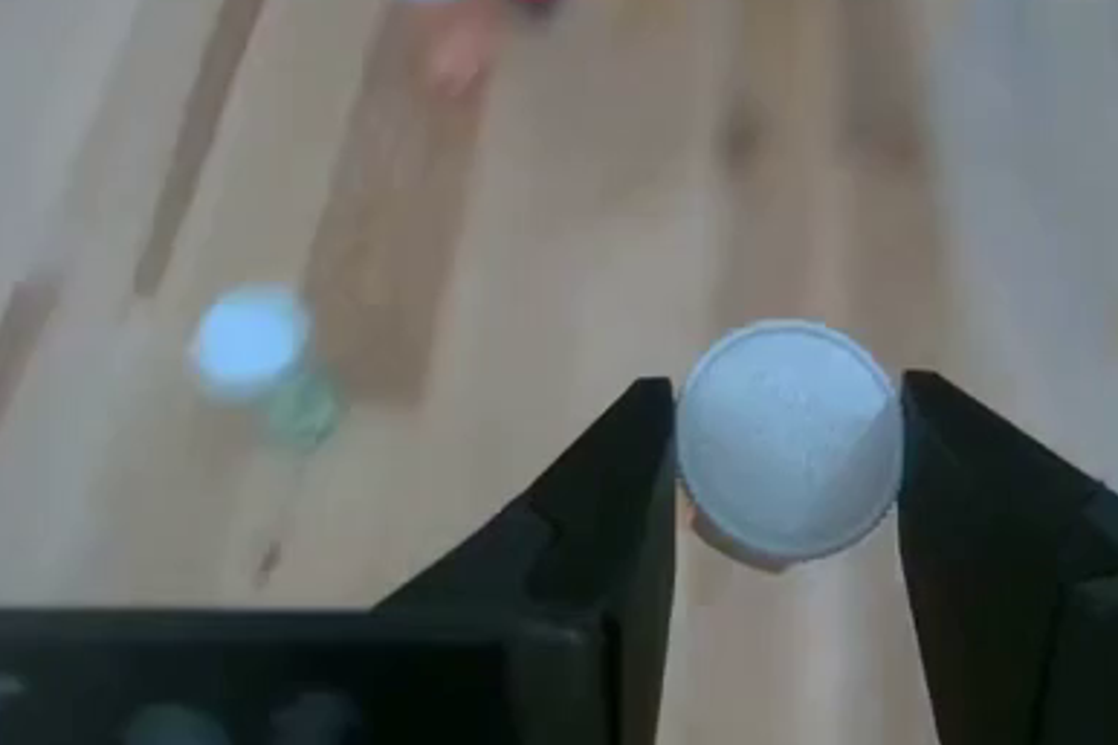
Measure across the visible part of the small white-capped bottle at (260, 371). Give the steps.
Physical size ≈ 2.7 cm
Endpoints: (208, 391), (314, 352)
Size in pixels = √((314 − 208)² + (391 − 352)²) = 113 px
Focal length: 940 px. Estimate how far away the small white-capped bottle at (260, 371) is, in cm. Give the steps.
Distance from the camera = focal length × physical size ÷ size in pixels = 940 × 2.7 ÷ 113 = 22.5 cm
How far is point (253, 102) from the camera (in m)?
0.332
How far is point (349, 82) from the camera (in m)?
0.340
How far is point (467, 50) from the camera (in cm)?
33.2
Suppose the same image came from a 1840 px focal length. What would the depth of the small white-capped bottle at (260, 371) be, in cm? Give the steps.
Distance from the camera = focal length × physical size ÷ size in pixels = 1840 × 2.7 ÷ 113 = 44.0 cm
